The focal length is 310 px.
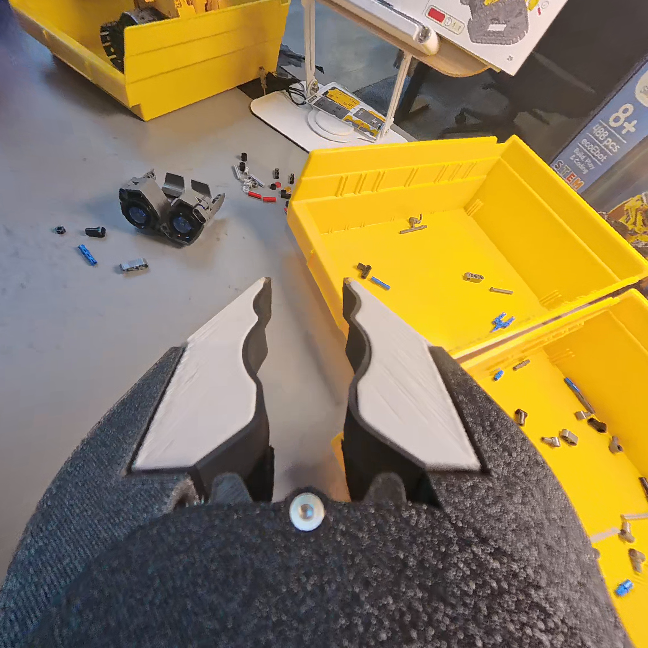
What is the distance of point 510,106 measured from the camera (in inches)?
64.50

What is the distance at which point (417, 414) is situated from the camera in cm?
7.5

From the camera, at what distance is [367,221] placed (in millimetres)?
379

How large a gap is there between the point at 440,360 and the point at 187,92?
1.633 ft

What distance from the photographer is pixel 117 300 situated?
269mm

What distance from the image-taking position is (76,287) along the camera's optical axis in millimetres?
265

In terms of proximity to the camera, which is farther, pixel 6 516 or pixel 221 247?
pixel 221 247

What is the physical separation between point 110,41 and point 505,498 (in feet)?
1.999

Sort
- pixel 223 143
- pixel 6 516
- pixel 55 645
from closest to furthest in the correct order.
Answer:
pixel 55 645
pixel 6 516
pixel 223 143

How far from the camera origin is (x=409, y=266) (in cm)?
37.1

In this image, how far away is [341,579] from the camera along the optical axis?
0.046 meters

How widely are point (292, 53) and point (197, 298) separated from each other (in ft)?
1.765

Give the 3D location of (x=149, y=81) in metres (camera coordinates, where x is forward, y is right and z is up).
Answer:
(0.344, -0.208, 0.291)

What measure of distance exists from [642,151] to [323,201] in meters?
0.342

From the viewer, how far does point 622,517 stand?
0.291 m

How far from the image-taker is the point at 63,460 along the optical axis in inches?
8.27

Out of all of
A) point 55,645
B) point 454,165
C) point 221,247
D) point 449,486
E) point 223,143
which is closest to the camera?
point 55,645

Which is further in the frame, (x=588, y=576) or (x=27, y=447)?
(x=27, y=447)

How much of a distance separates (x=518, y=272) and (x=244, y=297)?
41.3cm

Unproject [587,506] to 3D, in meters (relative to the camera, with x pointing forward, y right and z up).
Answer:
(0.289, 0.230, -0.158)

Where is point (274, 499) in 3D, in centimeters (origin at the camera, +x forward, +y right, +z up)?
(23.4, -3.7, -12.9)

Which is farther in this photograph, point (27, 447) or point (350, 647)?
point (27, 447)

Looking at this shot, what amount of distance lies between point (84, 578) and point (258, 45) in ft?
1.982
